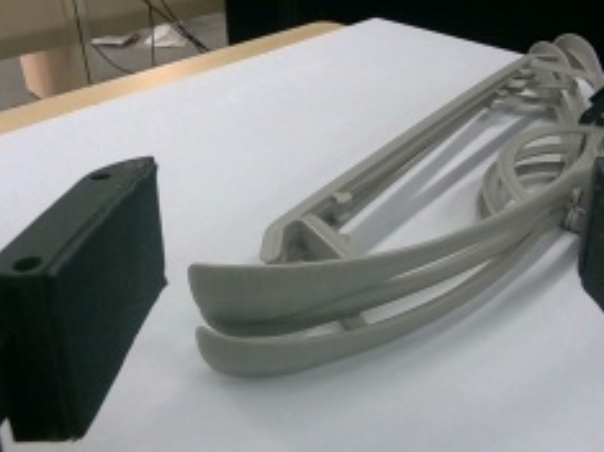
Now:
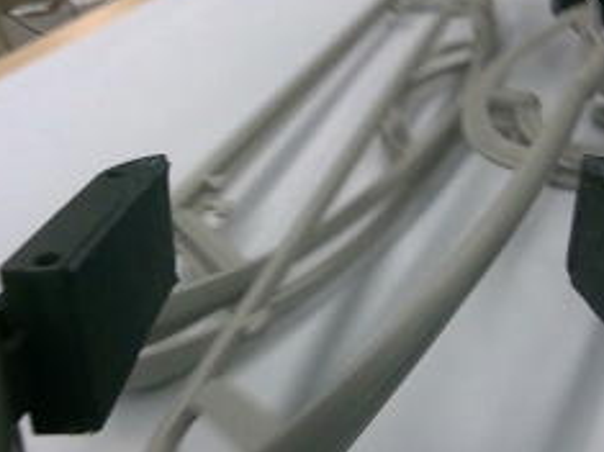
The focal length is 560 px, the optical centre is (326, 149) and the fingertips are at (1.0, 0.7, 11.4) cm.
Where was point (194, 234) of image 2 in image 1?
[320, 234]
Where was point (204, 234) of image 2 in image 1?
[330, 235]
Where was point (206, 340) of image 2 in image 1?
[327, 341]
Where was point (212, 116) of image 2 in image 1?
[319, 164]
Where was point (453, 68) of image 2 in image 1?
[549, 161]
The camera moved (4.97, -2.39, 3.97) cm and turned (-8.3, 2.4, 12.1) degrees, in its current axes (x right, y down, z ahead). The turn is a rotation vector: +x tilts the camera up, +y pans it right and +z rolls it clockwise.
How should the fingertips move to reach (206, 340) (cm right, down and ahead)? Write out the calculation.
Same point in image 1: (327, 341)
Lens distortion: small
With the camera's turn undone = (327, 341) rotated by (8.3, -2.4, -12.1) degrees = (334, 253)
Parallax in x = 334 − 206 = 128 px
Pixels from centre = 334 − 326 = 8 px
Depth = (focal length × move right − pixels from centre × move ahead) ÷ parallax = (560 × 4.97 − 8 × 3.97) ÷ 128 = (2783.2 − 31.76) ÷ 128 = 2751.44 ÷ 128 = 21.5 cm
Right of the camera = (x − centre x) × depth ÷ focal length = (206 − 326) × 21.5 ÷ 560 = -4.6 cm
Down from the camera = (y − centre y) × depth ÷ focal length = (340 − 149) × 21.5 ÷ 560 = 7.3 cm
Offset = (right, down, depth) − fingertips = (-4.6, 7.3, 21.5) − (1.0, 0.7, 11.4) = (-5.6, 6.6, 10.1) cm
Is that point where the fingertips would close? no
